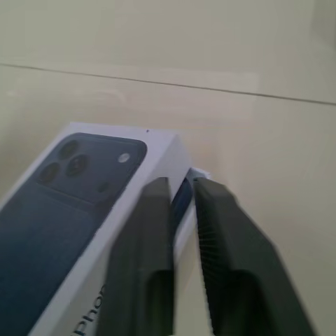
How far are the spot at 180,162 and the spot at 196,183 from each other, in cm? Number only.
4.1
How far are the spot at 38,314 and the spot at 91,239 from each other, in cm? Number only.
2.9
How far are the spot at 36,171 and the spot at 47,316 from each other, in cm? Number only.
7.8
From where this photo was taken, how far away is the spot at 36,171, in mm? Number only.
142
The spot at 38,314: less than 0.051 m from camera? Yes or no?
No.
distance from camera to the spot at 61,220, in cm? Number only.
11.1
